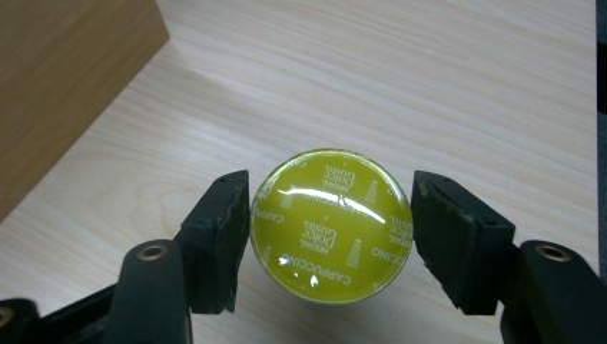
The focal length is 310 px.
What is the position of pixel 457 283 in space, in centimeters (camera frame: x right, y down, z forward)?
(3.7, 2.6, 7.3)

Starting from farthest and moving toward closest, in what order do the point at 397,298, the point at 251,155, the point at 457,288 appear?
1. the point at 251,155
2. the point at 397,298
3. the point at 457,288

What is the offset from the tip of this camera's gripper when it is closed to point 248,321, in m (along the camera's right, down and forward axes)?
(-0.032, 0.057, 0.019)

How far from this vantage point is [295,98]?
18.6 cm

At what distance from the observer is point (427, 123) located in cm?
18.2

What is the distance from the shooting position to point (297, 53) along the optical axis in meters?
0.202

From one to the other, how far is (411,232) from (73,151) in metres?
0.172

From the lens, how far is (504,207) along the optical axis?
161 millimetres

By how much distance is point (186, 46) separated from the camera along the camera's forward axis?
20.0 centimetres

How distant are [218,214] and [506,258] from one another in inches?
2.54

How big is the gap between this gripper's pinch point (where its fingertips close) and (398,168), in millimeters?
70

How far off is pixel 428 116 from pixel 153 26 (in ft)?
0.567

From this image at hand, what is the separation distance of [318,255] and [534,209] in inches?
5.59

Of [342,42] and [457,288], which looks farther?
[342,42]

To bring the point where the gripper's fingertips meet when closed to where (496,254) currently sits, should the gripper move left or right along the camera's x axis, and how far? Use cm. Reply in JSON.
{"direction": "right", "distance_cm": 3.3}

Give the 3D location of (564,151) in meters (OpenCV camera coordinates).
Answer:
(0.152, -0.012, 0.179)

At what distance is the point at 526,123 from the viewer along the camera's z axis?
0.186m

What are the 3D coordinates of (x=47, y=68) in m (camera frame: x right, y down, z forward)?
(-0.113, -0.046, 0.137)

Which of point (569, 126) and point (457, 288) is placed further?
point (569, 126)

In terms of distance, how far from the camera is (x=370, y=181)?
0.088 meters

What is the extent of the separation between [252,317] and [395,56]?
0.176 m

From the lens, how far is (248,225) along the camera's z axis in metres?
0.091

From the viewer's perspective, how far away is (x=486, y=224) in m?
0.067

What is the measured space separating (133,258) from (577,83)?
0.268 metres

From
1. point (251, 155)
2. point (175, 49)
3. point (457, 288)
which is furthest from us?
point (175, 49)

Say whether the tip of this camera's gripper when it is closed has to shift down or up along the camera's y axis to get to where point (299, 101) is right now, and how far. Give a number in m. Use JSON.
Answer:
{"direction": "up", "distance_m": 0.048}
